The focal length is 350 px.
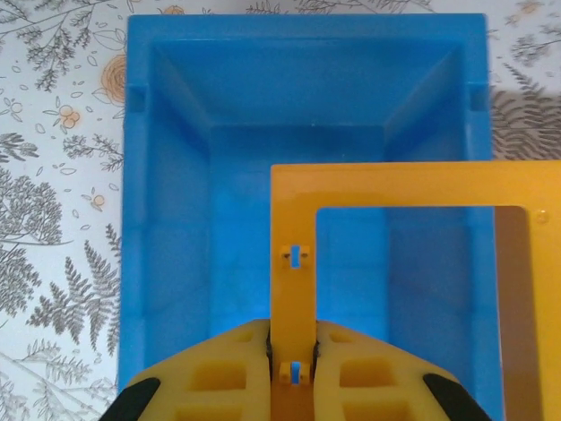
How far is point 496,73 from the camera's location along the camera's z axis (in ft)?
0.842

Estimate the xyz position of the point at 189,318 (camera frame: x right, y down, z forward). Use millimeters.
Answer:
(-52, 61, 198)

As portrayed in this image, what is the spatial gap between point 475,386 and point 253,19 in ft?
0.576

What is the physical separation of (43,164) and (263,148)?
163 millimetres

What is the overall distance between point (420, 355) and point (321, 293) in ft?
0.253

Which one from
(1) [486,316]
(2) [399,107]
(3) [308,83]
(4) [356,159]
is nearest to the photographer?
(1) [486,316]

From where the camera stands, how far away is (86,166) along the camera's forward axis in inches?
10.07

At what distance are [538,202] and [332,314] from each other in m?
0.183

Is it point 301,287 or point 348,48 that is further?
point 348,48

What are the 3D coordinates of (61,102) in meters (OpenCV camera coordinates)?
(-0.163, -0.080, 0.259)

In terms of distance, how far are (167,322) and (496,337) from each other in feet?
0.465

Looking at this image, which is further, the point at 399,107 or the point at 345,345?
the point at 399,107

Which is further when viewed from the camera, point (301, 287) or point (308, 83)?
point (308, 83)

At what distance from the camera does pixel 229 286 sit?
0.245m

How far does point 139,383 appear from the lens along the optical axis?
0.202ft

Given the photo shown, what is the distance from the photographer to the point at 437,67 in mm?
164

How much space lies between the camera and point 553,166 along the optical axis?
7.5 cm

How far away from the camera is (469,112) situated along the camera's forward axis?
14.3cm

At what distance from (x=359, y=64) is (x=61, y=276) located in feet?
0.798

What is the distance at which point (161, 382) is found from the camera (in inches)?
2.45

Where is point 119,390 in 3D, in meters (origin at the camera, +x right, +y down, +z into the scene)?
(-0.062, 0.070, 0.135)

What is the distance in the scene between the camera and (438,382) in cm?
6.0

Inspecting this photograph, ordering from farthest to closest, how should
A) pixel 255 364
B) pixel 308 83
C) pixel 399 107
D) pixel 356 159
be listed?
pixel 356 159
pixel 399 107
pixel 308 83
pixel 255 364
